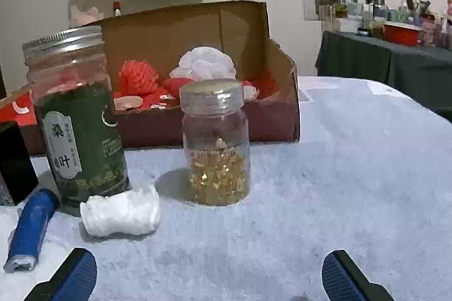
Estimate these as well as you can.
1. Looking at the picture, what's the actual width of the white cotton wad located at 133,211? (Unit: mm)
24 mm
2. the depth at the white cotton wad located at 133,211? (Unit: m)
0.17 m
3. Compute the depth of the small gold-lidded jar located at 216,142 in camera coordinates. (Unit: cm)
18 cm
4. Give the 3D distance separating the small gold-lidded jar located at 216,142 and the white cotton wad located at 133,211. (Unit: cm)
6 cm
